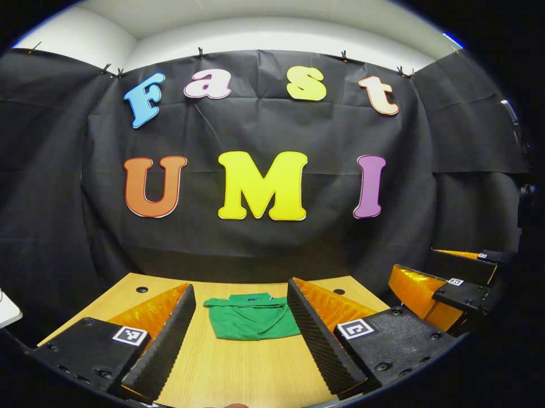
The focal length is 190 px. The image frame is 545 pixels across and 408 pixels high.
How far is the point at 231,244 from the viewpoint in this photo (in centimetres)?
61.6

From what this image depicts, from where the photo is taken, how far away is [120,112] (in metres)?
0.460

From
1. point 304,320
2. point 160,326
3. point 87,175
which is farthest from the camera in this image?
point 87,175

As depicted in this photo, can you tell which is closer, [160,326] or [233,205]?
[160,326]

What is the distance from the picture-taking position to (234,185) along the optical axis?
1.925 feet

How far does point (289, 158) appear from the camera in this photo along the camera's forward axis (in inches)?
24.16

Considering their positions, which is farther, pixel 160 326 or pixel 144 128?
pixel 144 128

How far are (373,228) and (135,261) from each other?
3.282ft

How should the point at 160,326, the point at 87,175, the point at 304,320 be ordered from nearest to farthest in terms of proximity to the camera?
the point at 160,326 → the point at 304,320 → the point at 87,175

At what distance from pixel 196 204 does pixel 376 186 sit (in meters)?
0.704

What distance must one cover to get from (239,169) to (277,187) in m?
0.145

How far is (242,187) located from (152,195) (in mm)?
328

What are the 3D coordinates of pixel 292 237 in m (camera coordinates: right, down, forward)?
(0.076, 0.136, 0.652)

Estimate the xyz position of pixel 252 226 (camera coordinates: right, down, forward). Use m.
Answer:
(-0.066, 0.090, 0.621)

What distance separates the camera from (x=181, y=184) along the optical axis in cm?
56.1

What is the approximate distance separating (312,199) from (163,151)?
0.571 m

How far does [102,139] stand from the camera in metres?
0.454

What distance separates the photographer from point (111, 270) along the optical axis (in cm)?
51.9

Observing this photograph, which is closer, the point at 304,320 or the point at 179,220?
the point at 304,320

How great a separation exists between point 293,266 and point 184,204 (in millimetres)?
487

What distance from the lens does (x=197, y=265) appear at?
60.1 cm

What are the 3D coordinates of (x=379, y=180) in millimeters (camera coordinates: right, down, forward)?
(456, -110, 666)

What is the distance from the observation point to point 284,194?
62.2 cm
